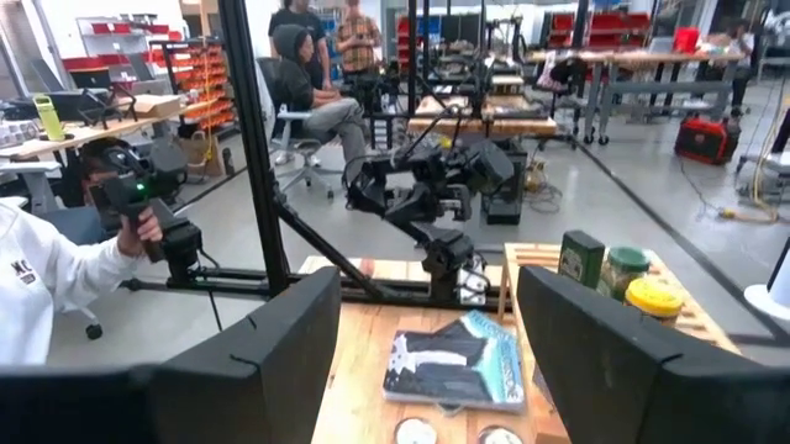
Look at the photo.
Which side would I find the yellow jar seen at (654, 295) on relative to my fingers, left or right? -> right
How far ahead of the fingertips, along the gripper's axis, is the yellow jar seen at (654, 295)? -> Roughly 25.7 centimetres.
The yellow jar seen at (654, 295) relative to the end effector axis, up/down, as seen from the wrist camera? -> Around 15.8 centimetres down, I think.
